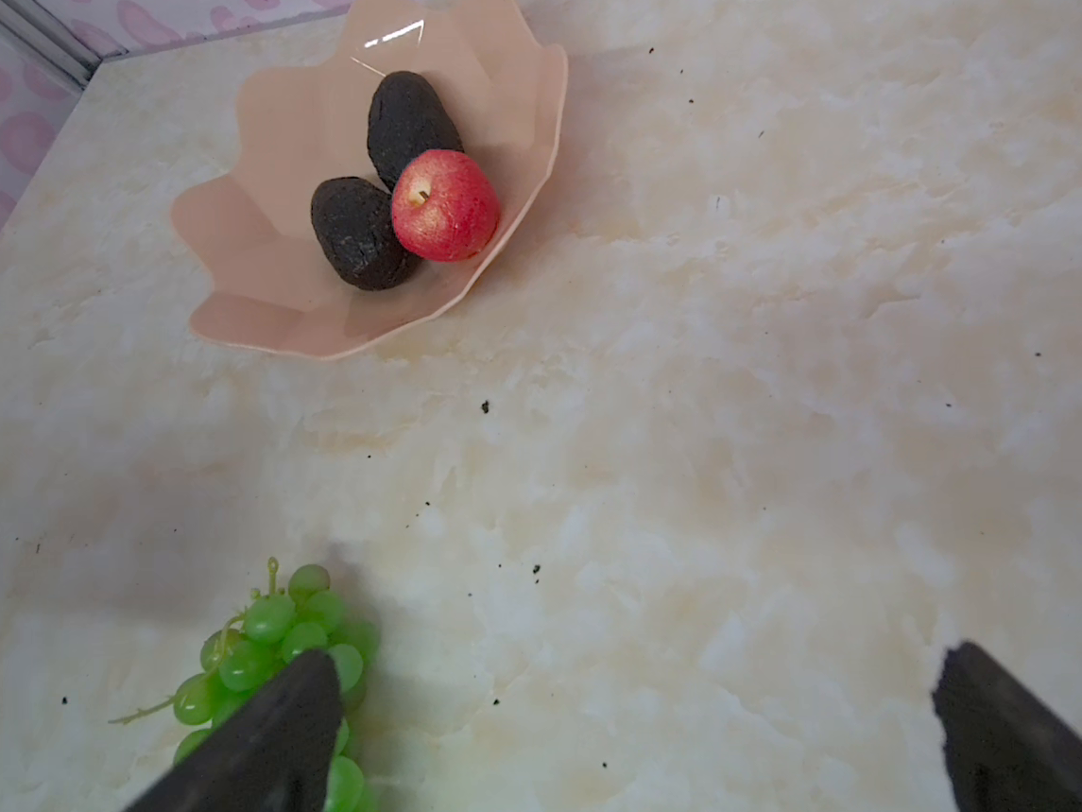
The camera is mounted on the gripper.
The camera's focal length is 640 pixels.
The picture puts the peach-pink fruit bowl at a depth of 14.5 inches.
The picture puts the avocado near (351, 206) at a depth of 14.0 inches.
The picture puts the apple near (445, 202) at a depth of 13.0 inches.
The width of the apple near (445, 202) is 2.2 inches.
